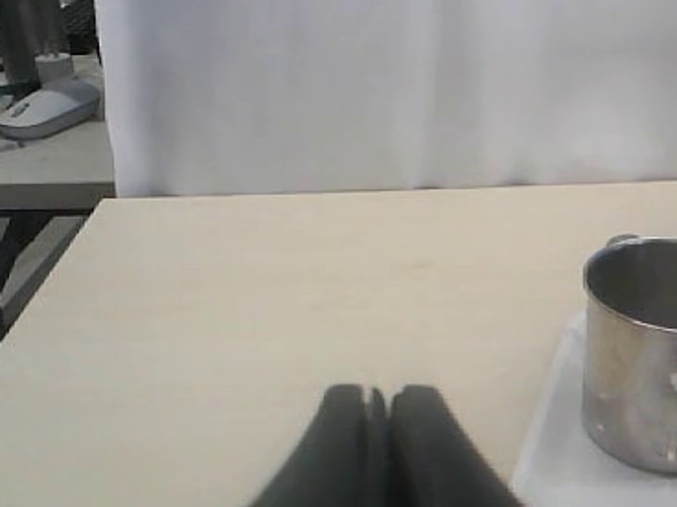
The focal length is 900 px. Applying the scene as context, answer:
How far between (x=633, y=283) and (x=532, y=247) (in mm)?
175

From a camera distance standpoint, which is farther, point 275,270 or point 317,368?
point 275,270

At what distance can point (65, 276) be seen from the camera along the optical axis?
632 mm

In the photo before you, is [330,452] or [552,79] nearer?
[330,452]

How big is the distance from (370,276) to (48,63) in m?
0.862

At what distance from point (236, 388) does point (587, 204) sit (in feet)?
1.018

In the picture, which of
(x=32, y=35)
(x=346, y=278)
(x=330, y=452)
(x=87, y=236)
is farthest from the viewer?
(x=32, y=35)

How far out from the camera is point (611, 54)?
2.096 feet

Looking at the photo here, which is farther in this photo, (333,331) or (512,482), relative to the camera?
(333,331)

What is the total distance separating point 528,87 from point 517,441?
308 millimetres

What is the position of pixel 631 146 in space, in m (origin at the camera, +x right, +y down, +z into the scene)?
(0.222, -0.082, 0.674)

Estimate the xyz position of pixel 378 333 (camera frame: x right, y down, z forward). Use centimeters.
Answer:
(2.4, 4.7, 53.5)

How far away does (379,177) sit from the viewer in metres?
0.705

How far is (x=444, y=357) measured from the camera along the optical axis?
509 mm

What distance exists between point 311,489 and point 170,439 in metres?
0.395

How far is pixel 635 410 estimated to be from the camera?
409mm

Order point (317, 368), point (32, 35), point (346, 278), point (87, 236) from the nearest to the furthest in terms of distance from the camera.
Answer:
point (317, 368)
point (346, 278)
point (87, 236)
point (32, 35)

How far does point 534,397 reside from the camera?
0.471 metres

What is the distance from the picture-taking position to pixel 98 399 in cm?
50.3

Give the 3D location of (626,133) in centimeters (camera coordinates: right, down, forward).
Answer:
(21.6, -9.1, 67.0)

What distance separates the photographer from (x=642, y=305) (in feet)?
1.458

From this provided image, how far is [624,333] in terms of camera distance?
39.6 cm

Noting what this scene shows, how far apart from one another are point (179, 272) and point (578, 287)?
0.870ft
